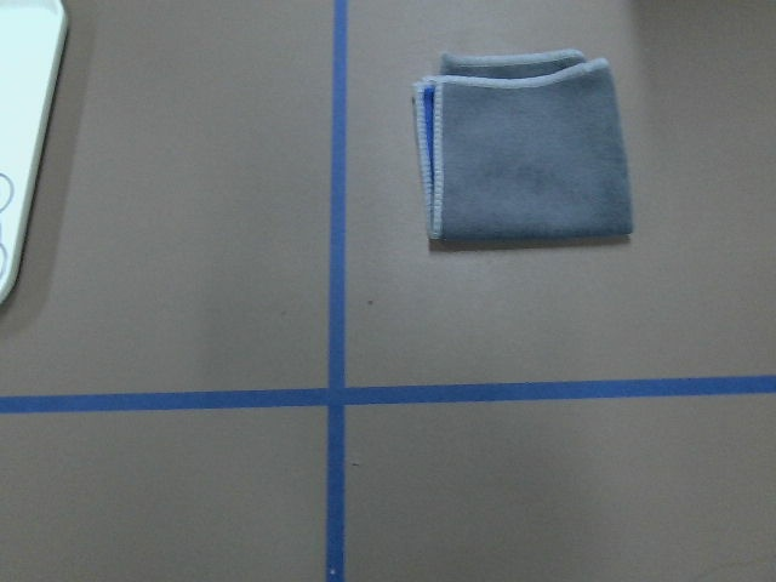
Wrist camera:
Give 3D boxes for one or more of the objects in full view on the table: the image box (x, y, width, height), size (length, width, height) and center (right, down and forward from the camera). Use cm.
- folded gray cloth: [415, 50, 217, 190]; [13.1, 12.6, 1.7]; [8.4, -9.5, 36.2] cm

